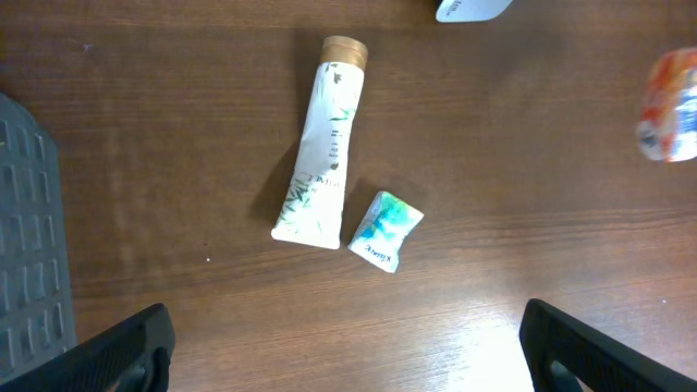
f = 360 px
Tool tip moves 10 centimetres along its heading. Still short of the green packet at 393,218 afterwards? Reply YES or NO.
YES.
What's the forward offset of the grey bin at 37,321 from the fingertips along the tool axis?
Approx. 12.3 centimetres.
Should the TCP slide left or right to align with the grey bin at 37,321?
Left.
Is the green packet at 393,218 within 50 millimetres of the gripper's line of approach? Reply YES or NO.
NO.
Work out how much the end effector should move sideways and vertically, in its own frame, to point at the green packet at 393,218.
4.5 centimetres right and 10.7 centimetres down.
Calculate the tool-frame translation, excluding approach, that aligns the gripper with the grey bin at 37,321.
23.4 centimetres left and 12.8 centimetres down.
